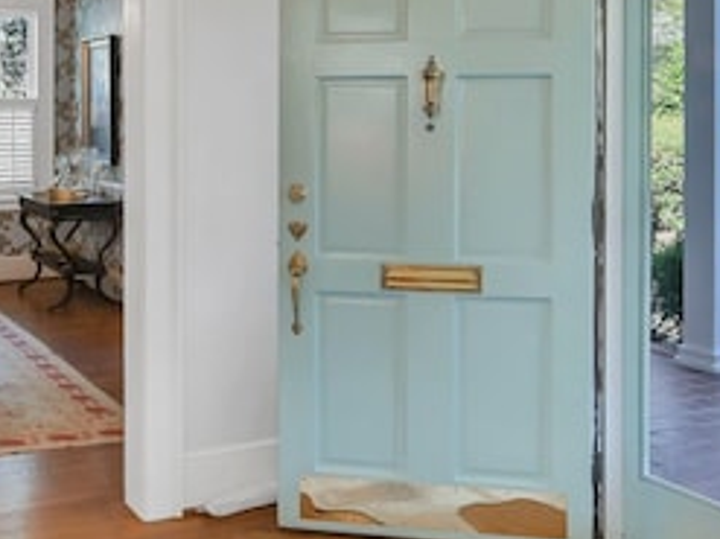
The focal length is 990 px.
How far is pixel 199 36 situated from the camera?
3438mm

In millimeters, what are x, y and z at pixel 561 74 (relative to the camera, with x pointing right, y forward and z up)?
(638, 3287, 639)

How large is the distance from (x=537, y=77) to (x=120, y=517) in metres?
2.09

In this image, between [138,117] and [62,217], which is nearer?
[138,117]

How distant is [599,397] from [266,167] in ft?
4.50

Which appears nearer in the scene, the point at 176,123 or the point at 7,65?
the point at 176,123

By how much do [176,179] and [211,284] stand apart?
0.42m

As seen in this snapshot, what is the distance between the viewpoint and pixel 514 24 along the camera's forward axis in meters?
3.30

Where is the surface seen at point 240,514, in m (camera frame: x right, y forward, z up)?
(-0.44, 3.65, -0.87)

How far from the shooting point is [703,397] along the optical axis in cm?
336

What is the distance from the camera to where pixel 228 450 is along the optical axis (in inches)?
147

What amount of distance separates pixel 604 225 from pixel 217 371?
1443 millimetres

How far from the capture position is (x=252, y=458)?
3.79 metres

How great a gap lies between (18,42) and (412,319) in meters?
5.61

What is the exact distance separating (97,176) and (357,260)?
4438 millimetres

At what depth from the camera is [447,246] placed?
3.39 meters

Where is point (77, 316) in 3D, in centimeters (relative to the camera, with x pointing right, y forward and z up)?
(-198, 677, -33)

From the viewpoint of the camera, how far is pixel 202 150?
11.5 ft

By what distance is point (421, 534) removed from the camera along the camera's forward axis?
11.6ft

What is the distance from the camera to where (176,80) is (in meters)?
3.38

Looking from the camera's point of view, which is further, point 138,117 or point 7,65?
point 7,65
